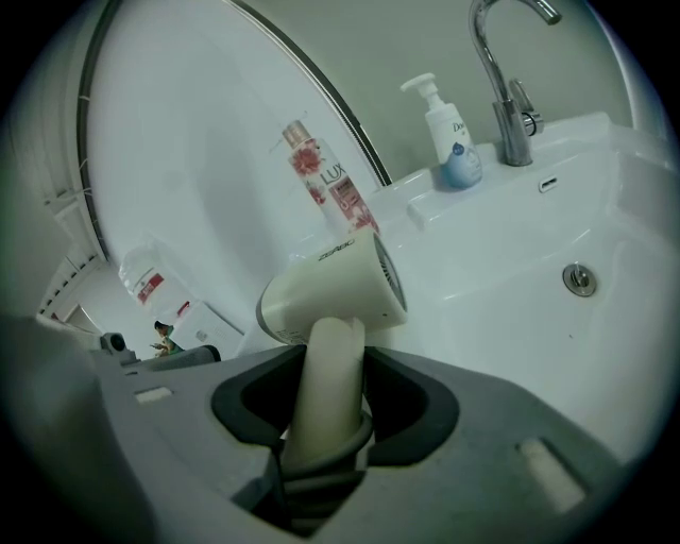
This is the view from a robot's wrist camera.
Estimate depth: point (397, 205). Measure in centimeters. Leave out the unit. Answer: 26.7
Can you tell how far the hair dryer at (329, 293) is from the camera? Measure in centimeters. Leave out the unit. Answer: 9.1
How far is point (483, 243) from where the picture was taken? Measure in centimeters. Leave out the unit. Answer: 16.0
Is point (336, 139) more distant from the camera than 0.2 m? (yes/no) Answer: Yes
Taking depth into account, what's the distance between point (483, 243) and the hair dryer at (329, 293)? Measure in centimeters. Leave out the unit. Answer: 20.6
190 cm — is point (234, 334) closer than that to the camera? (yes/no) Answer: Yes
